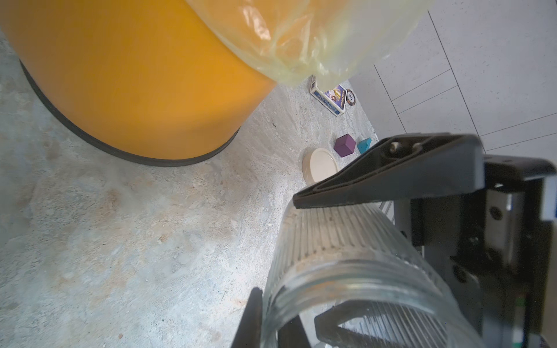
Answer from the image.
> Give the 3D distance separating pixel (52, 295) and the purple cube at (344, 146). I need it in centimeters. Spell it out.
Forty-four centimetres.
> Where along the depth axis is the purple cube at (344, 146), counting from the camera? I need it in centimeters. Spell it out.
Forty centimetres.
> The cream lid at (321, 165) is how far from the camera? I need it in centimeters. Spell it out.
Thirty-six centimetres.
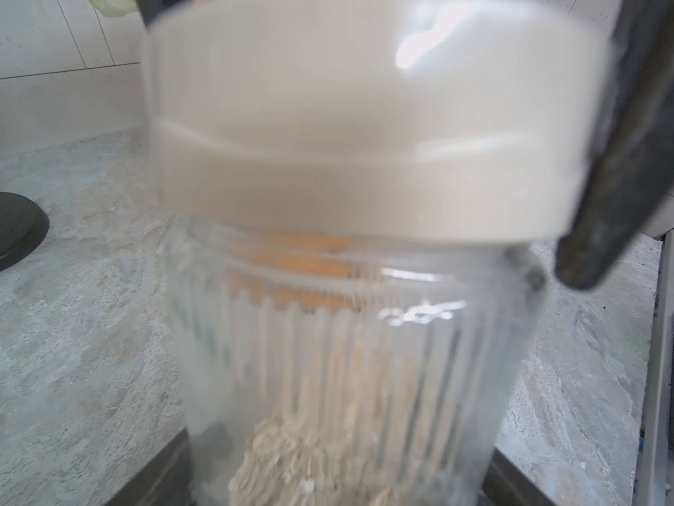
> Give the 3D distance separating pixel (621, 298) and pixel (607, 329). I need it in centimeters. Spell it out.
Seven centimetres.
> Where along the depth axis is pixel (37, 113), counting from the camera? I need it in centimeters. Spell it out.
Thirty-eight centimetres.
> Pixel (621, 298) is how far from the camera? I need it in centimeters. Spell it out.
Thirty-five centimetres.
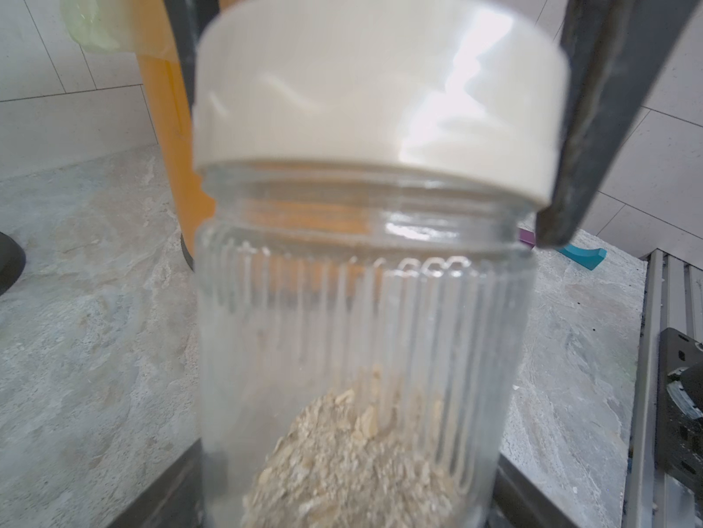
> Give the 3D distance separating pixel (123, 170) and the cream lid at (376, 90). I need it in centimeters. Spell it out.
Fifty centimetres.
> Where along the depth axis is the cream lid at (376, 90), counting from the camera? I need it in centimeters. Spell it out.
Four centimetres.
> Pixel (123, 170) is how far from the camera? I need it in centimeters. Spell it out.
Forty-one centimetres.
